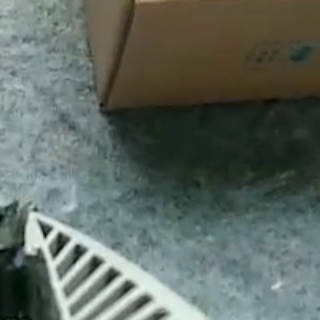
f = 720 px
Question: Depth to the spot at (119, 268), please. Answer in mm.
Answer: Roughly 112 millimetres from the viewpoint.

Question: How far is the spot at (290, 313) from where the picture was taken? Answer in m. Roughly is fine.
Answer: Estimated at 0.18 metres.

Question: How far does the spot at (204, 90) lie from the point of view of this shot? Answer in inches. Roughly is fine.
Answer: About 8 inches from the camera.

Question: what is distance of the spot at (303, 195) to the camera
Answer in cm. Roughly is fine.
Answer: About 20 centimetres.

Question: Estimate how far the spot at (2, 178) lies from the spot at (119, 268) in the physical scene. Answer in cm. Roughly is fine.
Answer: About 8 centimetres apart.

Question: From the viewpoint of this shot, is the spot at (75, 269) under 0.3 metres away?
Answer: Yes.

